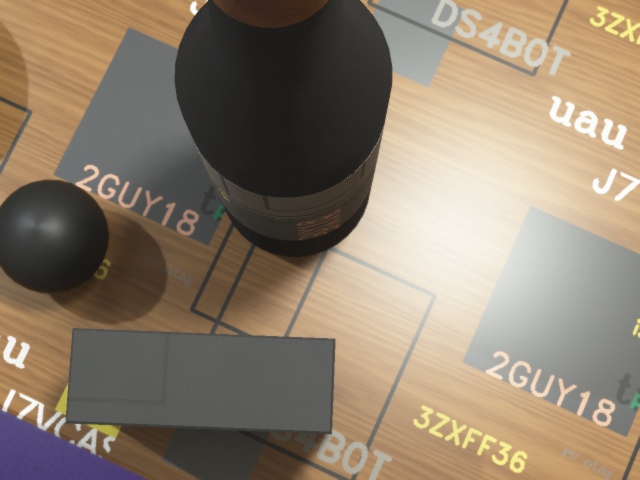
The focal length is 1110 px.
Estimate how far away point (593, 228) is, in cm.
43.7
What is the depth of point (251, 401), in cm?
35.4
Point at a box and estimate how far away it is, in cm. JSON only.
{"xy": [201, 381], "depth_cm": 35.5}
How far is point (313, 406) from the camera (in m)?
0.35
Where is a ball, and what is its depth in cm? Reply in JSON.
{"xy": [51, 236], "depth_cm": 39.4}
